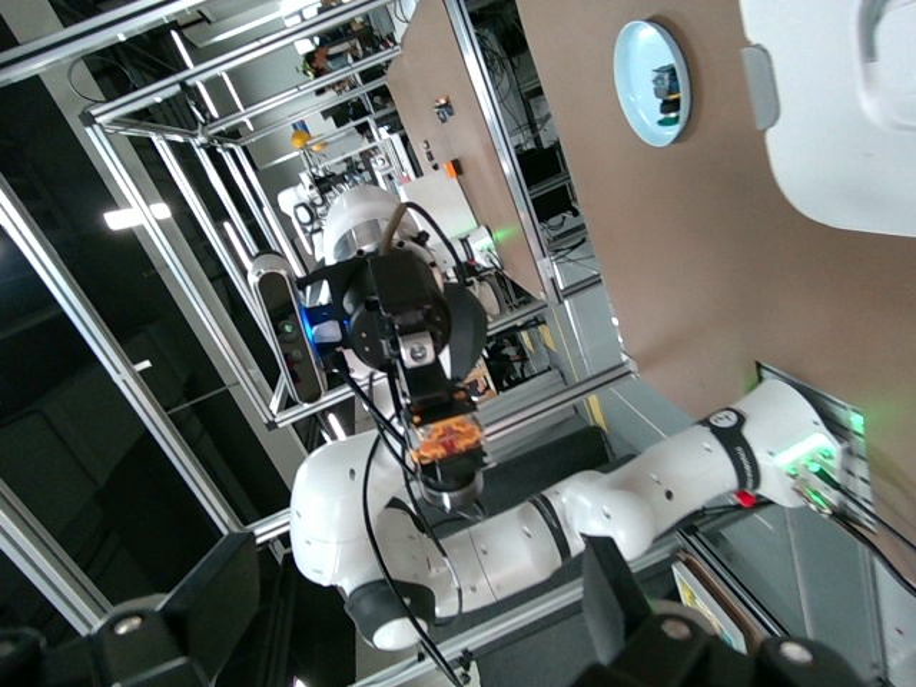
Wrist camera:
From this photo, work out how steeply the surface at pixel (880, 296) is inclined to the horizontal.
about 0 deg

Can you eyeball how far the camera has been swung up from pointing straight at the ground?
about 87 deg

